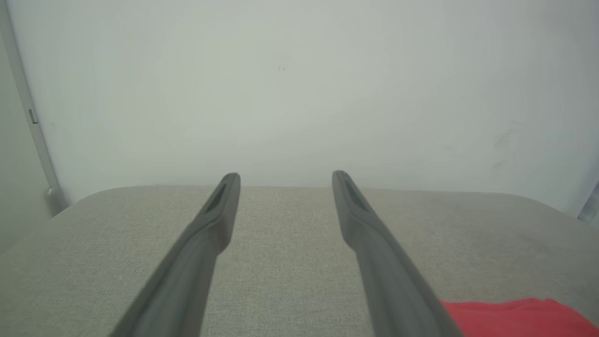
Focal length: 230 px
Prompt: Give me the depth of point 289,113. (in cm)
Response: 64.8 cm.

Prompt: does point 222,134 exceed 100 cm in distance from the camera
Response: No.

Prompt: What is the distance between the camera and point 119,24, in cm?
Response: 52.5 cm.

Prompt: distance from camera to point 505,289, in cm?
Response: 29.7 cm.

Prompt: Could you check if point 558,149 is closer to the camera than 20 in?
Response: No.

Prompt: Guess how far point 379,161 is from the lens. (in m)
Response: 0.734 m.

